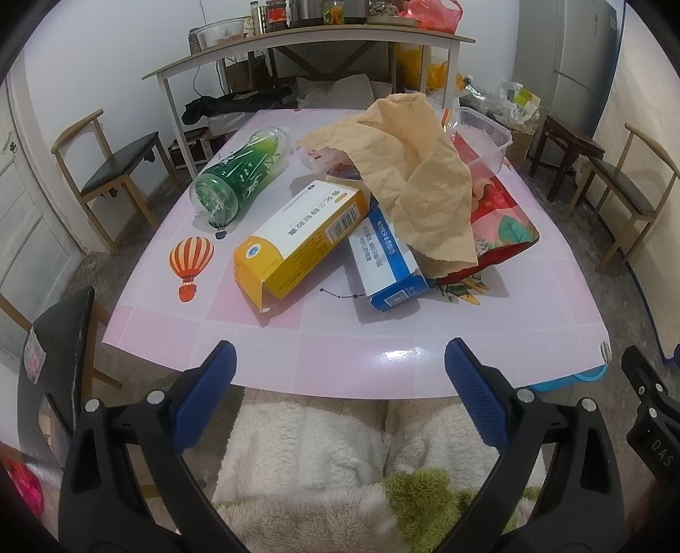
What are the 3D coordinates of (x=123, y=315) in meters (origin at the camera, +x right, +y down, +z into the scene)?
(-0.256, 0.051, 0.224)

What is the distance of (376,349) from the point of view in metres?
0.21

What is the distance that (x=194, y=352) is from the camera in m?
0.20

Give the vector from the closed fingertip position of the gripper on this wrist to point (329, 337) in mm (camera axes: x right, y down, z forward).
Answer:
(-10, 21, 85)

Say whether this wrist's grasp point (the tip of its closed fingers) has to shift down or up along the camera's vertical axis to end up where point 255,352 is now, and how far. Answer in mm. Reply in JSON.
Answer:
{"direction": "down", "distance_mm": 34}

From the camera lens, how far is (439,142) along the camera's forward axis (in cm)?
16.8

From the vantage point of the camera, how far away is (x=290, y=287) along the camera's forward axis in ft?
0.72

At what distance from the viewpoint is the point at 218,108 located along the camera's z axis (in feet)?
2.95

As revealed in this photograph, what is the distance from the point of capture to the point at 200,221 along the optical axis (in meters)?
0.32

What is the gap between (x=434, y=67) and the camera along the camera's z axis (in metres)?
1.23

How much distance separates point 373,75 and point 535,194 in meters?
1.20

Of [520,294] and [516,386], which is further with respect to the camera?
[520,294]

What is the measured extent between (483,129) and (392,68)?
147.3 cm

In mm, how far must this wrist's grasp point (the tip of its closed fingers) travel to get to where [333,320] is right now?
95

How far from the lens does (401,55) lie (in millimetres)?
1269

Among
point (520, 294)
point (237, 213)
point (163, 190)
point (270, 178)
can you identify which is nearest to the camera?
point (520, 294)

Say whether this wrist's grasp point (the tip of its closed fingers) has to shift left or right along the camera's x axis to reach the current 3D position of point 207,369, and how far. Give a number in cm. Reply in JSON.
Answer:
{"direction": "left", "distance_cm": 4.8}

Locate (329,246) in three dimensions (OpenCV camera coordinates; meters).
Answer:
(-0.011, -0.022, 0.230)

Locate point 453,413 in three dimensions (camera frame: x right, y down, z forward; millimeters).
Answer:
(95, 121, 184)

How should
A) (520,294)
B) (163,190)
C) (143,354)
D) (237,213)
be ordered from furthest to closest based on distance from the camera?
(163,190), (237,213), (520,294), (143,354)

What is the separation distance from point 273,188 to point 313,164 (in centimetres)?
12.1

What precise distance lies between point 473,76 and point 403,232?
225.0 centimetres

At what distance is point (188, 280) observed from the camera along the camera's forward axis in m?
0.26

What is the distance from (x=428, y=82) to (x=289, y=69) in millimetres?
998

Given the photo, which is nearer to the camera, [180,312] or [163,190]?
[180,312]
